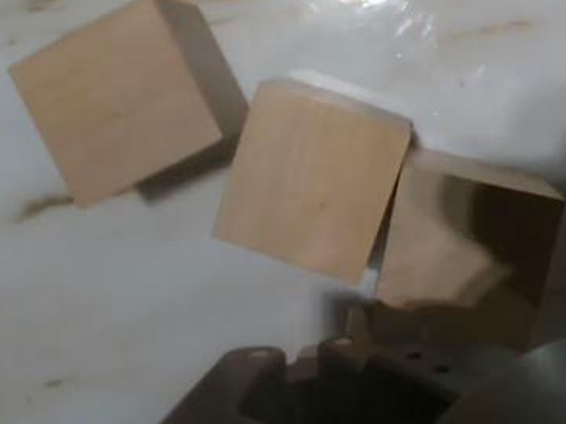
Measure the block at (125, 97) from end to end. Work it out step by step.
Actual span ≈ 6.4 cm
Endpoints: (43, 138), (220, 50)
Span in pixels = √((220 - 43)² + (138 - 50)²) = 198 px
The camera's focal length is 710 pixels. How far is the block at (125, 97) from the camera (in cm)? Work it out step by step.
Distance = focal length · actual span / span in pixels = 710 · 6.4 / 198 = 22.9 cm
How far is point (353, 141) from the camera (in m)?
0.210
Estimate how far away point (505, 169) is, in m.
0.254
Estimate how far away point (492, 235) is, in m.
0.210
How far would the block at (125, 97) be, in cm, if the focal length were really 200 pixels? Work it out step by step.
Distance = focal length · actual span / span in pixels = 200 · 6.4 / 198 = 6.5 cm
